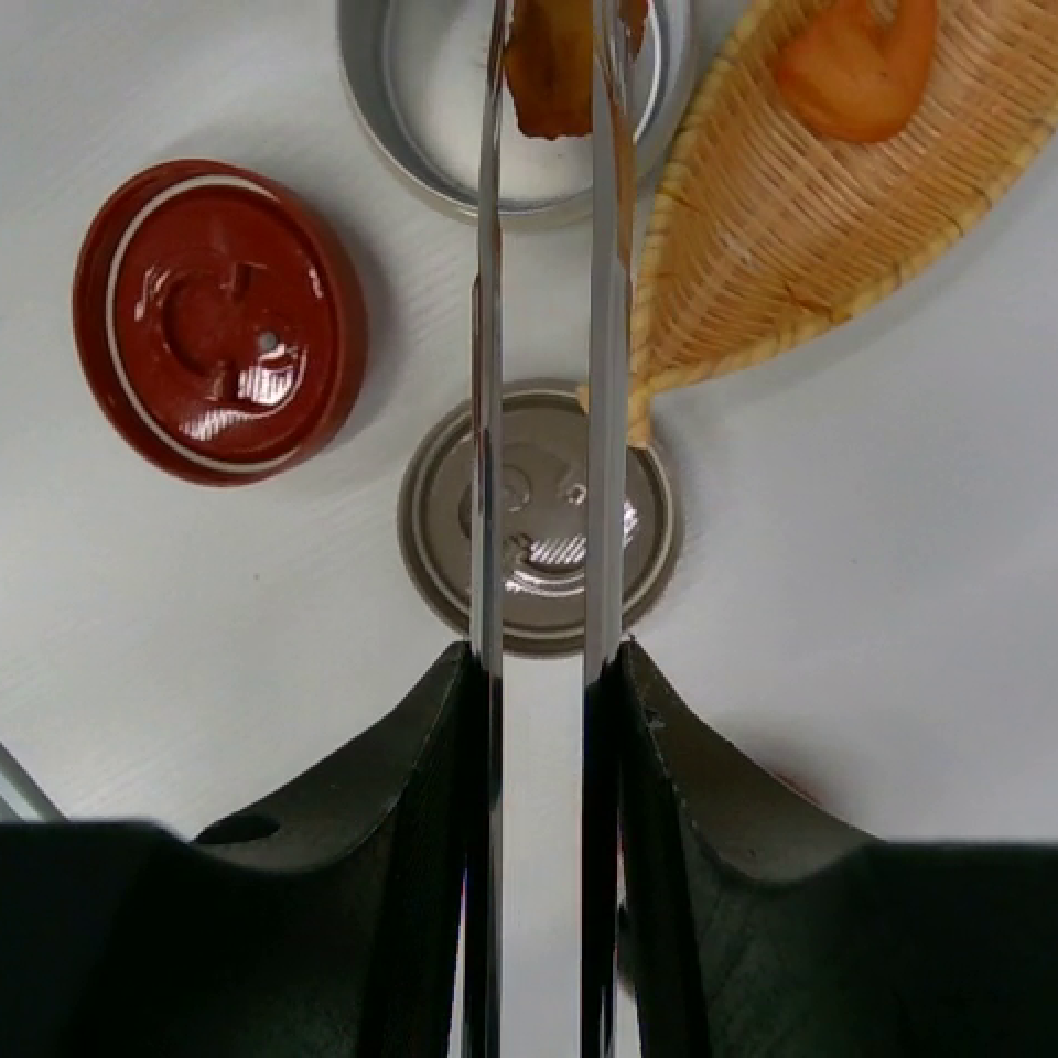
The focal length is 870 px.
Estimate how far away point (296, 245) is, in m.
0.31
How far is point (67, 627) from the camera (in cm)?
38.6
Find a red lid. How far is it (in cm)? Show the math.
Location: (217, 296)
Endpoints: (219, 164), (219, 483)
Span in the image = 483 − 164 = 319 px
True span ≈ 11.7 cm
Distance from the camera = focal length × true span ÷ span in the image = 870 × 11.7 ÷ 319 = 31.9 cm
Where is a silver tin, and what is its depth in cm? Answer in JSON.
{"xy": [413, 54], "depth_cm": 30.7}
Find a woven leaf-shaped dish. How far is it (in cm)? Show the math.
Location: (783, 230)
Endpoints: (705, 79), (930, 260)
Span in the image = √((930 − 705)² + (260 − 79)²) = 289 px
True span ≈ 10.0 cm
Distance from the camera = focal length × true span ÷ span in the image = 870 × 10.0 ÷ 289 = 30.1 cm
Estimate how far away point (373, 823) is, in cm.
7.5
